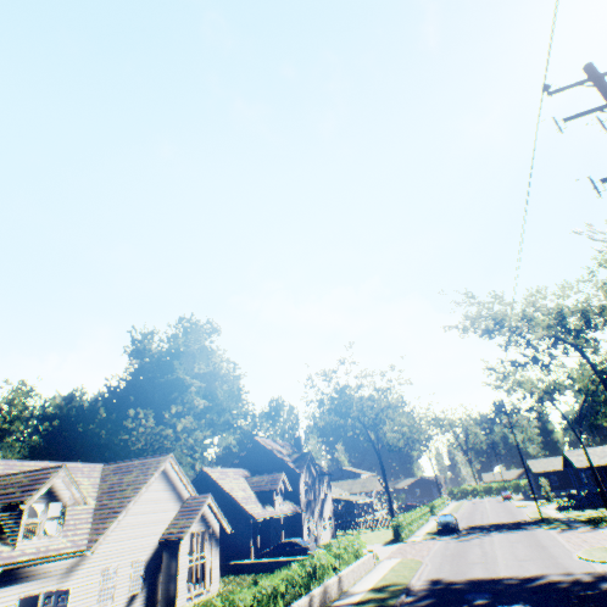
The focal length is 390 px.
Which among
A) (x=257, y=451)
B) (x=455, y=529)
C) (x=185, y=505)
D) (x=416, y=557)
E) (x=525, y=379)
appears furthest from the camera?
(x=525, y=379)

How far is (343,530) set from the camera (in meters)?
57.1

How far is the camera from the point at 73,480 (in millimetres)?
19355

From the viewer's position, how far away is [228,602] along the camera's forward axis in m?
14.0

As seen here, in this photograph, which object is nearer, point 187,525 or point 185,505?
point 187,525

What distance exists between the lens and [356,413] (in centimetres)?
5433

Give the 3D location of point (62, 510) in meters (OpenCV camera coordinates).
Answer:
(-11.41, 9.72, 19.48)

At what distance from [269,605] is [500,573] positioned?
13293 millimetres

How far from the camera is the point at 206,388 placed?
76.4 metres

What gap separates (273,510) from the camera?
123 ft

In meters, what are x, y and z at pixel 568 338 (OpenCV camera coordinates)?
(20.30, 2.58, 29.78)

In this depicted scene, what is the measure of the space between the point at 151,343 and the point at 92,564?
6245cm

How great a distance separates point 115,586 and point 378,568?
1566 cm

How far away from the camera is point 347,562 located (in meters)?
25.0

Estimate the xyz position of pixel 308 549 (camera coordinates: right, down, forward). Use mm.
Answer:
(484, 19885, 33384)

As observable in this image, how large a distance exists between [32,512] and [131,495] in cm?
806

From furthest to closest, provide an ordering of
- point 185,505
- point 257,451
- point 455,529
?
point 257,451, point 455,529, point 185,505

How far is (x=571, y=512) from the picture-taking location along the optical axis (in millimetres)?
46705

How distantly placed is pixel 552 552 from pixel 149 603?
24.1m

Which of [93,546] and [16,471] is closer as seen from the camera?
[93,546]

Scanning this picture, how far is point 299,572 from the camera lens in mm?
19042

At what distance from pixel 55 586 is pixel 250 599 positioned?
9.39 metres

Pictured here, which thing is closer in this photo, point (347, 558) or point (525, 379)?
point (347, 558)
